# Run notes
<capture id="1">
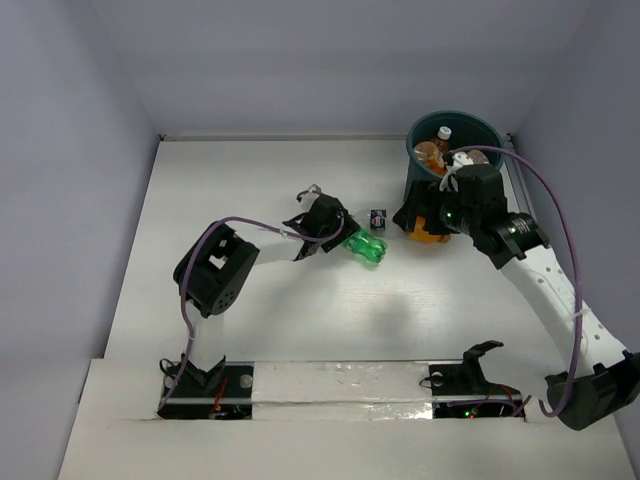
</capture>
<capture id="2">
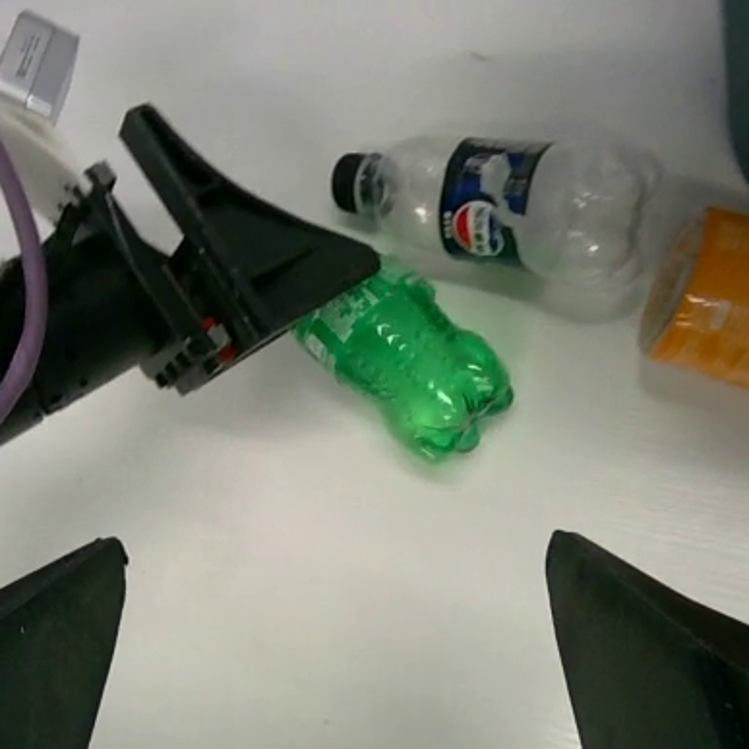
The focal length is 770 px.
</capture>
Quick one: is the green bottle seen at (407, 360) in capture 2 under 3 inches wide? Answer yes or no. Yes
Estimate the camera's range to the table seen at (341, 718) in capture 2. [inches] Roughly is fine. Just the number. 16
